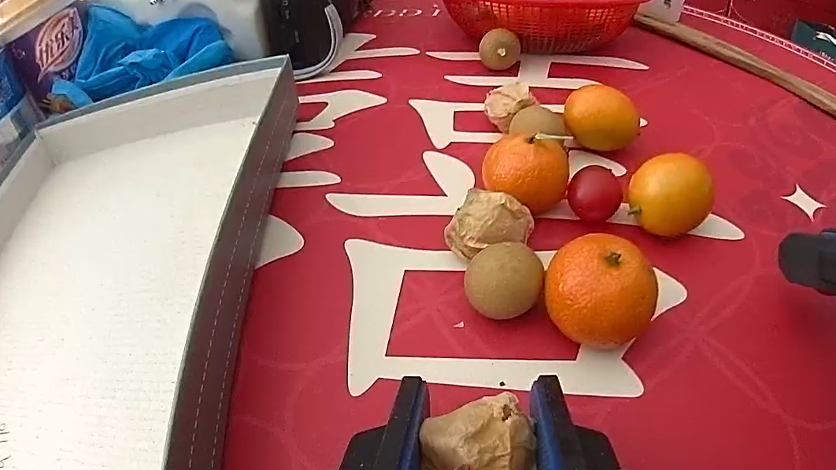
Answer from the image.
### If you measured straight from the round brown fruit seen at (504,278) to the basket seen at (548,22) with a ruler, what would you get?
7.8 in

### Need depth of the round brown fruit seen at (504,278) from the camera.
6.0 in

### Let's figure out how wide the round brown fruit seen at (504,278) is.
1.0 in

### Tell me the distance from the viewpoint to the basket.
10.6 in

